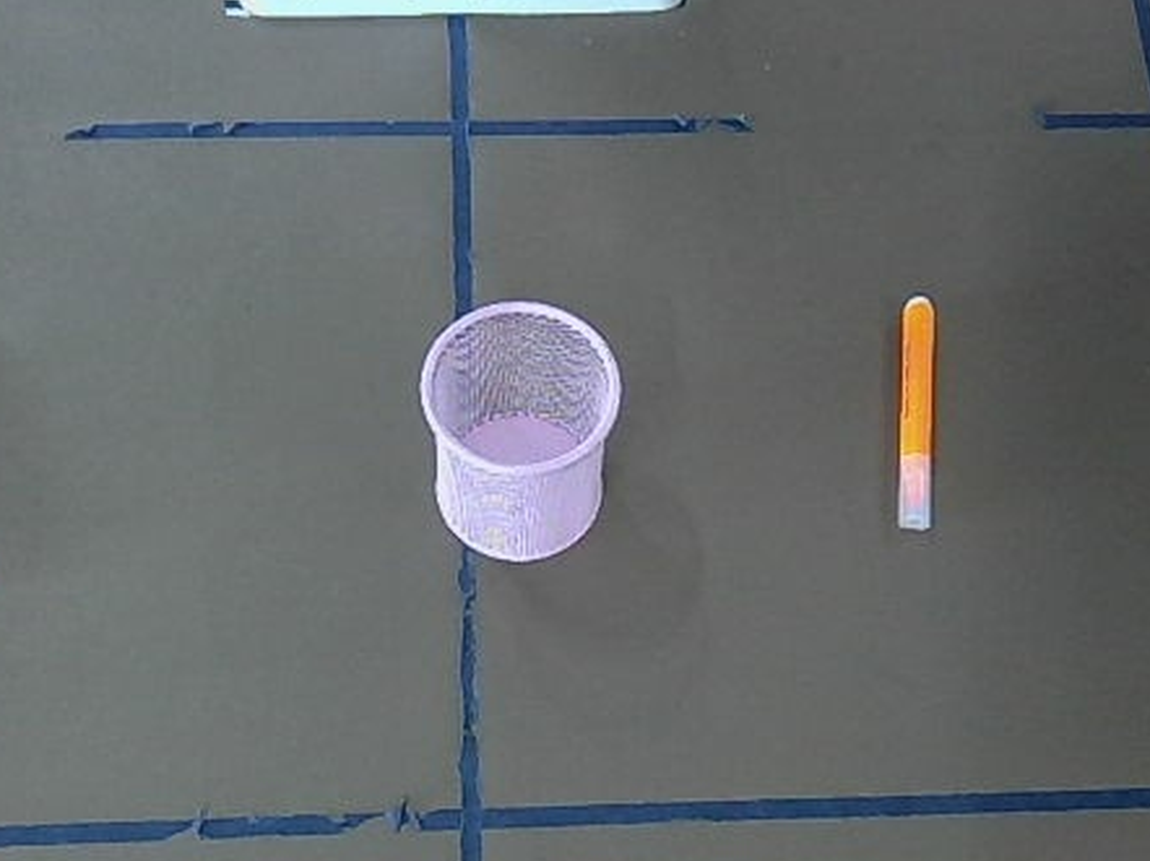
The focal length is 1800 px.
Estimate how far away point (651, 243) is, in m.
0.97
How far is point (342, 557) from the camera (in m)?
0.88
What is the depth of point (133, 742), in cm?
84.2
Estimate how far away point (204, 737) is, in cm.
84.4
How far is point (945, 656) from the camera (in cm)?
88.1
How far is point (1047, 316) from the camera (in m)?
0.97
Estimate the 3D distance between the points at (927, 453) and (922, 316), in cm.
8.0
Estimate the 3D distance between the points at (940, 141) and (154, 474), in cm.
47.0
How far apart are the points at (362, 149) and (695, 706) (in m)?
0.37
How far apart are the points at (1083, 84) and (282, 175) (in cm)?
45.6
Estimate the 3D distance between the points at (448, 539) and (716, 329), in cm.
18.9
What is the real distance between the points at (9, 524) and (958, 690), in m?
0.47
